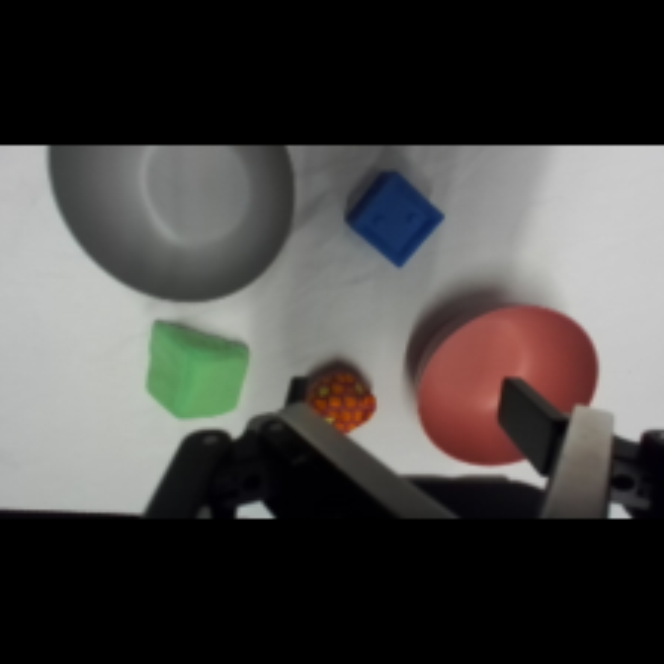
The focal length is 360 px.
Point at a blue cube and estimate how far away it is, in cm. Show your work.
Pixel: (395, 217)
Opposite edges: (371, 241), (413, 191)
Size in pixels = √((413 − 371)² + (241 − 191)²) = 65 px
Actual size ≈ 5.1 cm
Distance = focal length × actual size / size in pixels = 360 × 5.1 / 65 = 28.2 cm
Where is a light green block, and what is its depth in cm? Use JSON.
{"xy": [197, 369], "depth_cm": 33.6}
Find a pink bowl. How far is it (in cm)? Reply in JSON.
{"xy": [466, 377], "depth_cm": 40.4}
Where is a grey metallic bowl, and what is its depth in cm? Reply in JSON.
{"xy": [170, 214], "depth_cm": 32.7}
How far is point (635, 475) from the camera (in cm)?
9.8
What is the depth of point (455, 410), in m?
0.41
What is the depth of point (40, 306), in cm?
35.1
